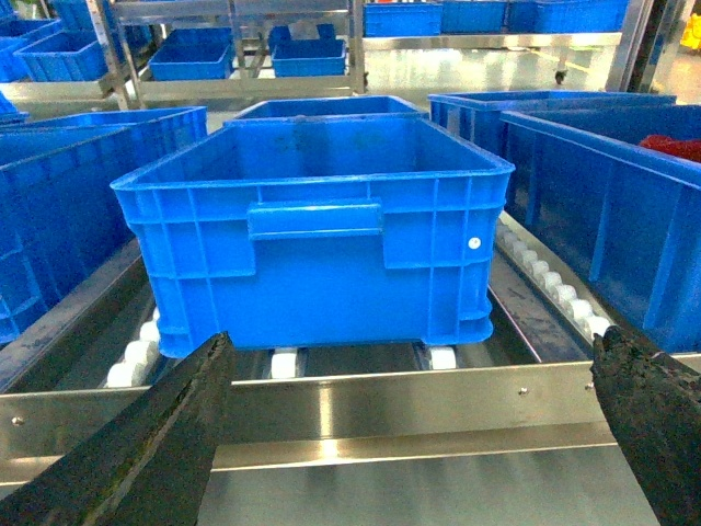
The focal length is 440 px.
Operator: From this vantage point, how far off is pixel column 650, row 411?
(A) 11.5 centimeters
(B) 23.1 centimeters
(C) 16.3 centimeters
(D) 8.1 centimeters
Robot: D
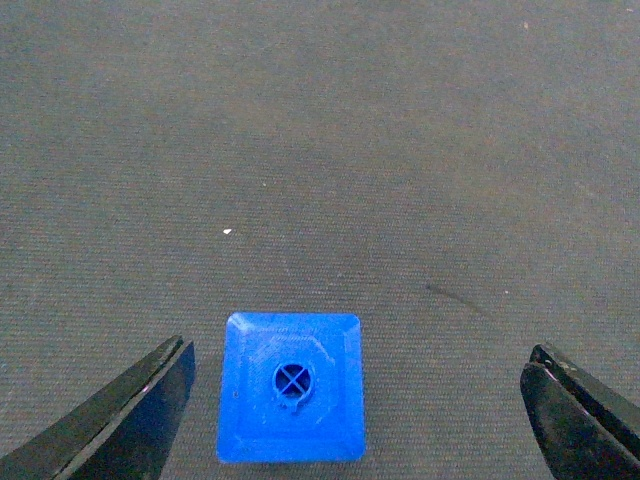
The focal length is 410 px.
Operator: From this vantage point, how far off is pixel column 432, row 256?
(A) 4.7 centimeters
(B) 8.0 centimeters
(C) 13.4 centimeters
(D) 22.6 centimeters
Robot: D
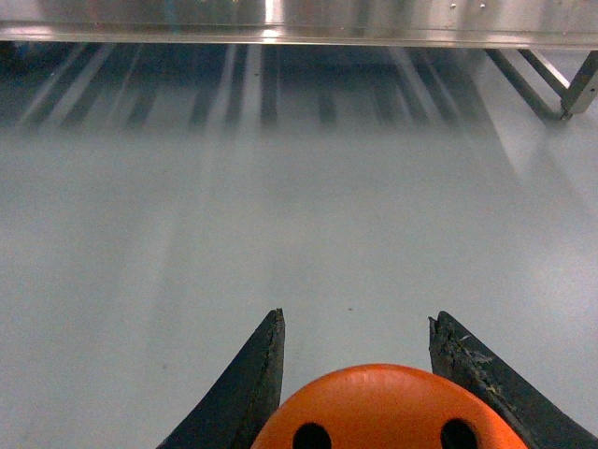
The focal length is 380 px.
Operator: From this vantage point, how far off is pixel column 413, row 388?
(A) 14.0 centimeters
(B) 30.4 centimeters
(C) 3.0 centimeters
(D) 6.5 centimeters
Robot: D
